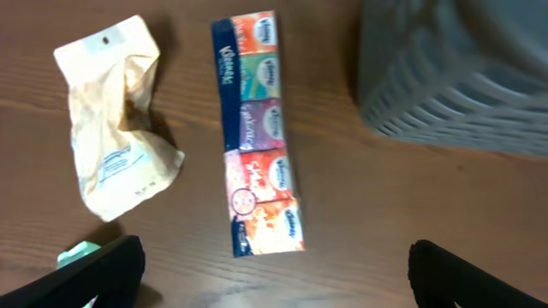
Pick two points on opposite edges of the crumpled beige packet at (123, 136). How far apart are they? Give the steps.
Physical span ≈ 20.7 cm
Edge pixels: (98, 32), (139, 203)
Apparent span = sqrt((139 - 98)^2 + (203 - 32)^2) = 176 px
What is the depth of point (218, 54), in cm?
30.5
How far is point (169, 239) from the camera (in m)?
0.33
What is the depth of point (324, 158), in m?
0.35
